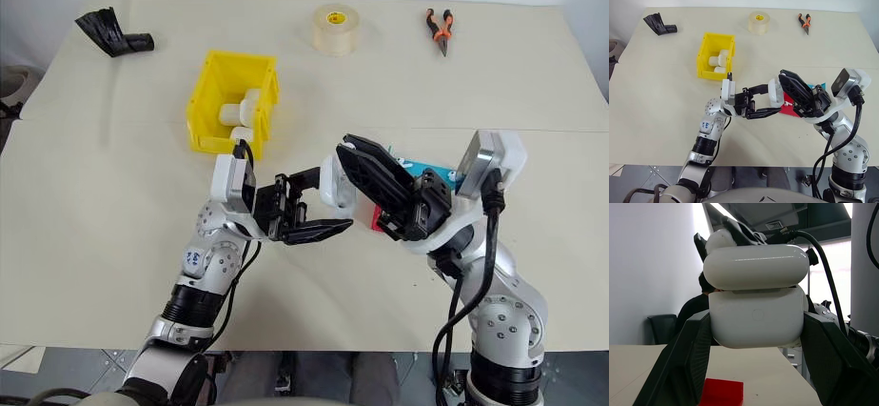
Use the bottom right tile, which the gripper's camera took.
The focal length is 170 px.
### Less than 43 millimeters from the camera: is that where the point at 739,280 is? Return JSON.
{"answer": false}

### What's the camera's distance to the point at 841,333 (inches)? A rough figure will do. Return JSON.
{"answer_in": 3}

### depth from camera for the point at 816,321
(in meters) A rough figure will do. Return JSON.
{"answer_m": 0.08}

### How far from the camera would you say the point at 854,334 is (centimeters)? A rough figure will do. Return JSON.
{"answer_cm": 27}

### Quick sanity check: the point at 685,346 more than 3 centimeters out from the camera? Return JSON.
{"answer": true}

